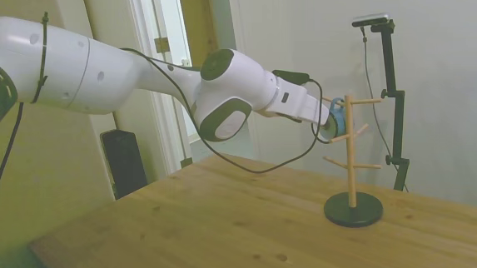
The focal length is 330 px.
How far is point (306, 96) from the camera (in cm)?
65.3
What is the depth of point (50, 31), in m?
0.41
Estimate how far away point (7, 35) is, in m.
0.38
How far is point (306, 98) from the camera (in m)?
0.65
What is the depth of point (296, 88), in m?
0.64
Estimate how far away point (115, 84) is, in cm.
46.0
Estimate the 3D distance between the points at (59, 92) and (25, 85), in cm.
3.7
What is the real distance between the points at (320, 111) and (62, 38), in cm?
45.5
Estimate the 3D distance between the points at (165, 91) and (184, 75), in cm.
5.1
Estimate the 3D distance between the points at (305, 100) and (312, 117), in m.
0.04
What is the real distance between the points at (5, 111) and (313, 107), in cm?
48.3
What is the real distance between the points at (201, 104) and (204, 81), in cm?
4.5
